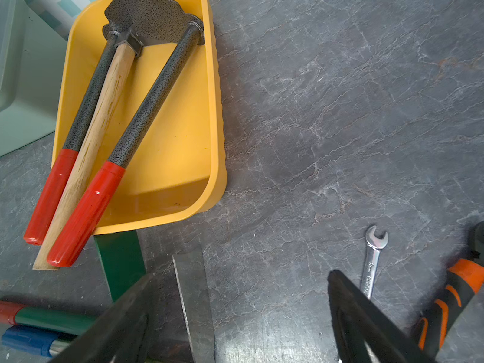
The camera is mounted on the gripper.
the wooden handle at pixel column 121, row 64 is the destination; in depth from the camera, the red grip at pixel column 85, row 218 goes farther
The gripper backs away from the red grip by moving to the right.
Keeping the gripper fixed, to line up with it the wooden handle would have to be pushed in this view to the right.
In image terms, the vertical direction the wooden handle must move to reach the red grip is down.
